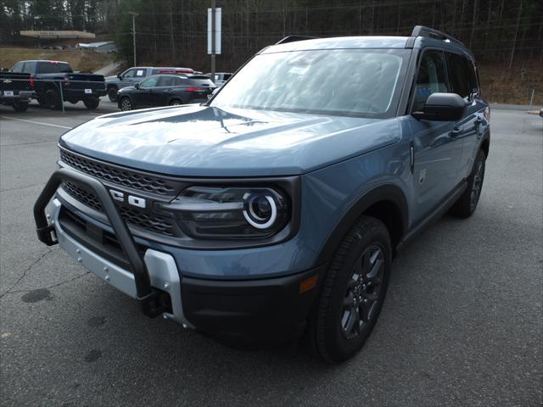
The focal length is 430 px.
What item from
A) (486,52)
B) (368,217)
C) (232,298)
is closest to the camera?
(232,298)

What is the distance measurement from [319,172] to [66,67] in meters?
19.7

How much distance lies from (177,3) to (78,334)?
79.4m

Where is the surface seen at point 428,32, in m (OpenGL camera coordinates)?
(1.25, 1.37, -3.44)

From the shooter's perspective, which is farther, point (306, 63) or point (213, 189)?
point (306, 63)

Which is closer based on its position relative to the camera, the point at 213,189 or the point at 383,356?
the point at 213,189

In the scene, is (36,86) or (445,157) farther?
(36,86)

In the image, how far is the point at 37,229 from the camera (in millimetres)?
2547

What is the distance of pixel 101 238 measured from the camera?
217 centimetres

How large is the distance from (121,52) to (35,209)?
226 ft

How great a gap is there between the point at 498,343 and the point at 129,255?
223cm

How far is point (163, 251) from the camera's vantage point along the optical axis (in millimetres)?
1857

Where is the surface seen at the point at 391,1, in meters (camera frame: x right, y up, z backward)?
(15.67, 26.42, -56.09)

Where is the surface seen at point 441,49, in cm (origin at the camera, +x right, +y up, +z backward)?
(140, 126, -353)

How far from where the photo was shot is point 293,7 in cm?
5991

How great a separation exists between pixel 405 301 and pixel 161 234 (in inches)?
77.1

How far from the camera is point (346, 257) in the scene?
2.09 meters

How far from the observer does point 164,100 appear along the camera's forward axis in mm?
16391

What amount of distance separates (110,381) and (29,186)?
15.1 feet

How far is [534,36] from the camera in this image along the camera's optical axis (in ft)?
158

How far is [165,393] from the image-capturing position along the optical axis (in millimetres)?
2170

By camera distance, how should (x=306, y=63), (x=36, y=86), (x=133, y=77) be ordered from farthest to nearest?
(x=133, y=77), (x=36, y=86), (x=306, y=63)

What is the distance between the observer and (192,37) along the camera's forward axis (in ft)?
232
